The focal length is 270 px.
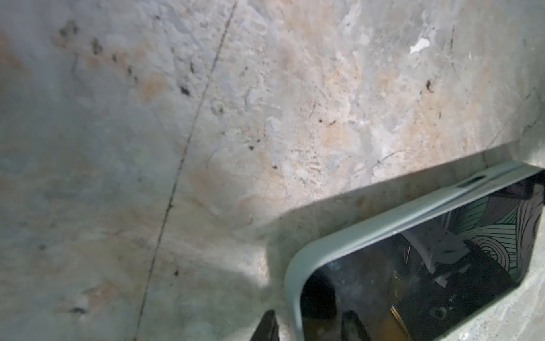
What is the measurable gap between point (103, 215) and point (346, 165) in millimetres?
81

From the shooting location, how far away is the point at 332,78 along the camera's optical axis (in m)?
0.097

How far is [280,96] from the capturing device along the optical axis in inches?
3.64

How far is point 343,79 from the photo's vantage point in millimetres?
98

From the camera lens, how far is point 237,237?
9.6 cm

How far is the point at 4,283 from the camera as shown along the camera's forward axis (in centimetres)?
8.0

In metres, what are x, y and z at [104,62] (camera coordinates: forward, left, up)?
(0.078, 0.044, 0.027)

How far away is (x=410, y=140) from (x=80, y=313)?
0.130 meters

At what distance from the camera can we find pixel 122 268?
0.087 metres

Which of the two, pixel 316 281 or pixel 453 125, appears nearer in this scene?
pixel 316 281

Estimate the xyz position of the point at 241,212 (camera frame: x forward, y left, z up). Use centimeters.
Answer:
(9.5, 1.0, -1.4)

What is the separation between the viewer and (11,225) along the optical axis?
78 millimetres

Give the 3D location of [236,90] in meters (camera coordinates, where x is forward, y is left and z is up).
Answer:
(0.088, 0.011, 0.024)

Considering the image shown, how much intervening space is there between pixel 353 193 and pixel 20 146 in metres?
0.102

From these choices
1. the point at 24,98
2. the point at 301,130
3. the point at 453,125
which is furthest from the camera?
the point at 453,125

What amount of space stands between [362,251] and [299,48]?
0.231ft

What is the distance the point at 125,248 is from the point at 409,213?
0.099m

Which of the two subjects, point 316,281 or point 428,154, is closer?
point 316,281

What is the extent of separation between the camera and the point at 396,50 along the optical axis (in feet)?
0.339

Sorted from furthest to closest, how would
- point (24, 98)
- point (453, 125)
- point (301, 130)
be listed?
point (453, 125), point (301, 130), point (24, 98)

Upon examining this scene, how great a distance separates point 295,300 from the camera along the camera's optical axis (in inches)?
3.53
